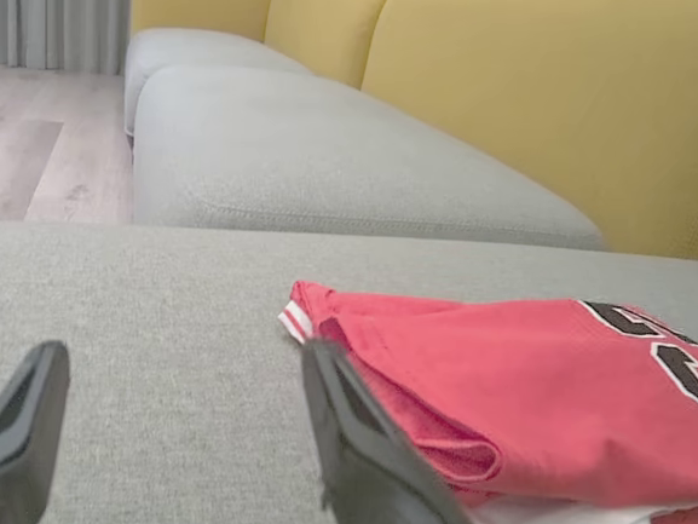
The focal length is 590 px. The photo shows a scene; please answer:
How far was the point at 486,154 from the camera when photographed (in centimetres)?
106.1

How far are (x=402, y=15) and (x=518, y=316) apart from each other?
4.599 feet

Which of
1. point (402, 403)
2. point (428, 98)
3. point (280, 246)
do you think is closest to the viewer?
point (402, 403)

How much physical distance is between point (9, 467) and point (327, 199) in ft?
2.090

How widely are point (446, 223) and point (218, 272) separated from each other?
413mm

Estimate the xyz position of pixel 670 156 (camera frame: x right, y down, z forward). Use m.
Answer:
(0.374, -0.123, 0.836)

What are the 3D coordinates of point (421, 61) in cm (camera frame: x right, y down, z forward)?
(15.0, -44.5, 143.7)

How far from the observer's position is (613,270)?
0.548 meters

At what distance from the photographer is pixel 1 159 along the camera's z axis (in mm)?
1636

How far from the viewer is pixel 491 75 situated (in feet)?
3.878

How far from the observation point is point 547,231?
30.96 inches

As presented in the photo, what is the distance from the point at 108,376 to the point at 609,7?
94.0 cm

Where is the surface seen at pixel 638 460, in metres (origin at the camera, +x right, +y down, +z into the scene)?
(0.097, 0.069, 0.228)

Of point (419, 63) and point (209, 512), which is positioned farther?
point (419, 63)

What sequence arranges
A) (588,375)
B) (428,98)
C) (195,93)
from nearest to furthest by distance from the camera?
(588,375) → (195,93) → (428,98)

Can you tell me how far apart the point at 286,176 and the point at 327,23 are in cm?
142.7

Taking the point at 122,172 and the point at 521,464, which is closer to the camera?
the point at 521,464

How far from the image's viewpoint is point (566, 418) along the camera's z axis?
0.243 meters

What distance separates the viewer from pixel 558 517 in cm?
21.9

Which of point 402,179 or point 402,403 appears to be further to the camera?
point 402,179

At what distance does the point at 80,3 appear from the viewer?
319.1 cm

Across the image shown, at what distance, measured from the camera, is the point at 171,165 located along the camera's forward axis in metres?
0.768

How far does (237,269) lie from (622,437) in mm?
226
